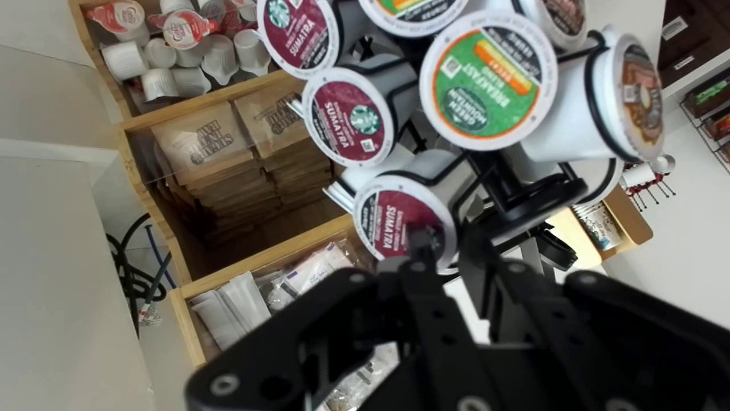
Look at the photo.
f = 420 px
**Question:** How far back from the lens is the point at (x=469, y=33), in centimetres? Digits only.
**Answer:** 15.4

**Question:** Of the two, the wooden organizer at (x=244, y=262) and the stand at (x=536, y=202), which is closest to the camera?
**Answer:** stand

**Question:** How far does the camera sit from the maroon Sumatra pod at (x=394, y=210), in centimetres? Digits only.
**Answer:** 18.0

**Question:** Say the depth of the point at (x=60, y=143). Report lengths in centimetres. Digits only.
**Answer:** 35.4

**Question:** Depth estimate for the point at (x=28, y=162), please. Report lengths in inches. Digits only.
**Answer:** 13.6

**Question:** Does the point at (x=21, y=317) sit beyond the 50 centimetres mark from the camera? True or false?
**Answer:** False.

